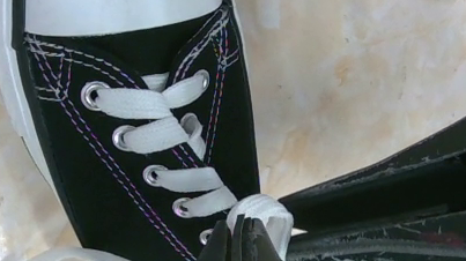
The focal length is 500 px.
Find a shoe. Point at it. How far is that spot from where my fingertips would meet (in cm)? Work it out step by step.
Where the fingertips would meet: at (240, 231), depth ≈ 14.9 cm
Shoe: at (118, 39), depth ≈ 15.5 cm
Ahead = object depth - fingertip depth = 15.5 - 14.9 = 0.6 cm
Right of the fingertips ≈ -3.8 cm
Down from the fingertips ≈ -5.9 cm
Distance = √(ahead² + right² + down²) = √(0.6² + (-3.8)² + (-5.9)²) = 7.0 cm
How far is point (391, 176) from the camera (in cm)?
16.6
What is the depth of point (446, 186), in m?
0.168
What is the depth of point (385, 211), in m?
0.179
